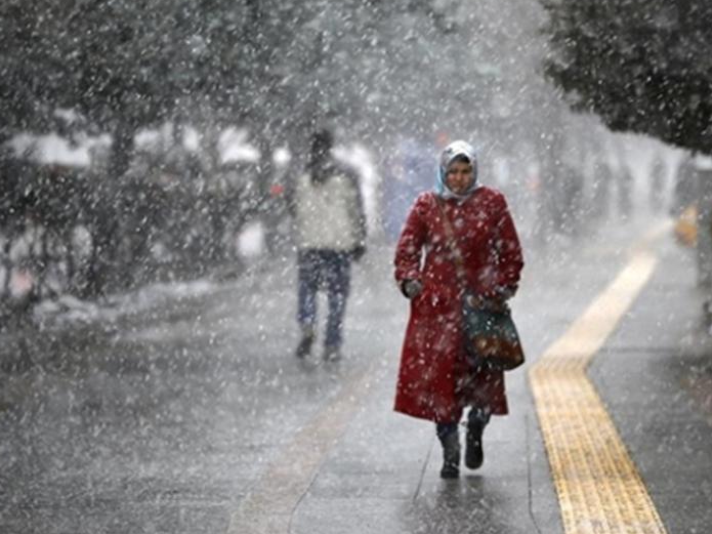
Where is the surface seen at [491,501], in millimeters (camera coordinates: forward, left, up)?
(13552, -553, -960)

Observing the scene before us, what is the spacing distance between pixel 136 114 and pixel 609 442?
13.7 metres

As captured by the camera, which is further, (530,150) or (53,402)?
(530,150)

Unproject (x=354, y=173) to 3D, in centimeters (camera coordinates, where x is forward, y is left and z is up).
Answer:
(2437, 1, 69)

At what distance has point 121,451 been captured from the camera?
16.1 meters

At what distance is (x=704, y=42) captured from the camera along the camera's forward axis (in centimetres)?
1997

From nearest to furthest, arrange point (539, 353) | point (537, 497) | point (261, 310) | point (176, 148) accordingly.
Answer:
1. point (537, 497)
2. point (539, 353)
3. point (261, 310)
4. point (176, 148)

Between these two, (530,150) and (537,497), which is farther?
(530,150)

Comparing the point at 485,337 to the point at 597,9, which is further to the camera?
the point at 597,9

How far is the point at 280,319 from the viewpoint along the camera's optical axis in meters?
30.3

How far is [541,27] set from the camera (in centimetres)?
2234

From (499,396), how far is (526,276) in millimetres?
28781

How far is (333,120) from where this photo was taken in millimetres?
36501

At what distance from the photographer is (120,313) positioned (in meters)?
31.0

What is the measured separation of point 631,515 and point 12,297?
1687cm

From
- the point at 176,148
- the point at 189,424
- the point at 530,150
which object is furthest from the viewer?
the point at 530,150

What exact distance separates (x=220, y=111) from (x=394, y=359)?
9.27 m

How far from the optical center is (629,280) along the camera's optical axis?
41513 mm

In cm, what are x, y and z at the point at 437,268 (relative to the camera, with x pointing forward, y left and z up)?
(1472, -36, 0)

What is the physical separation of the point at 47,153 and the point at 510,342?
22.9 metres

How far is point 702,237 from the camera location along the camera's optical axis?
108 ft

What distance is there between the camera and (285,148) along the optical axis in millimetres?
46786

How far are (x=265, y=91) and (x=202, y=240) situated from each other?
12314 millimetres
